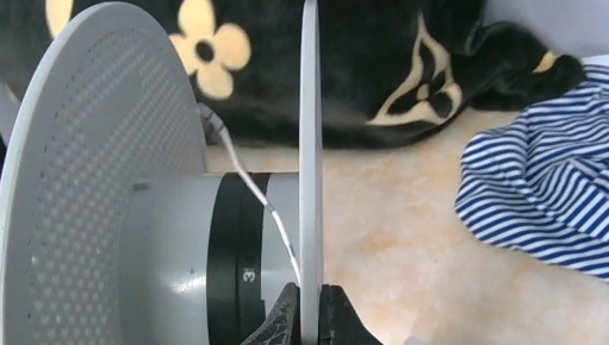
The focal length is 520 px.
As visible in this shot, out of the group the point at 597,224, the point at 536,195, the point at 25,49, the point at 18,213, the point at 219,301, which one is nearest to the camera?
the point at 18,213

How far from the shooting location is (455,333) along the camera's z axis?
493 mm

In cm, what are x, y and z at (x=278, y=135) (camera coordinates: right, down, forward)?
(-3.0, -4.3, 61.4)

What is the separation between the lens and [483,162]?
543 millimetres

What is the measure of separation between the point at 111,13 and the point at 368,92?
1.251ft

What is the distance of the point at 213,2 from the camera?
51.8cm

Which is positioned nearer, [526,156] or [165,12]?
[526,156]

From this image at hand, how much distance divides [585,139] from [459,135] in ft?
0.462

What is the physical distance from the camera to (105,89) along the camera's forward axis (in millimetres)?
153

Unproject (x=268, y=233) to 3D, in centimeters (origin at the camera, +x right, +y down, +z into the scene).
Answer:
(-1.1, 1.9, 16.2)

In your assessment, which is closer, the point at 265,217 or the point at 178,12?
the point at 265,217

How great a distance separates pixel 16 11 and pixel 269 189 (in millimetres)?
601

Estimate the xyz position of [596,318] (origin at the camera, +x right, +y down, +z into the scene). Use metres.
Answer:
(0.266, 0.132, 0.443)

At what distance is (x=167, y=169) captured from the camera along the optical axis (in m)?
0.197

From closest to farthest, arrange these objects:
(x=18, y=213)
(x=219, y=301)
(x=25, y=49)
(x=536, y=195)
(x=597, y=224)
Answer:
(x=18, y=213) → (x=219, y=301) → (x=597, y=224) → (x=536, y=195) → (x=25, y=49)

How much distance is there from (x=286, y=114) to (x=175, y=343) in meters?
0.443

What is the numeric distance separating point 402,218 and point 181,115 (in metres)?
0.407

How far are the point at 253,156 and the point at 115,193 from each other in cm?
56.1

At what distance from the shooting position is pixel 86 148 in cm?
14.2

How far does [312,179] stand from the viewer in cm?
11.3

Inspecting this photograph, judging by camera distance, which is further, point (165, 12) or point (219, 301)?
point (165, 12)

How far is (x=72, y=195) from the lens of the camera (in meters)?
0.134

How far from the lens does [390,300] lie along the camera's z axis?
0.540 meters
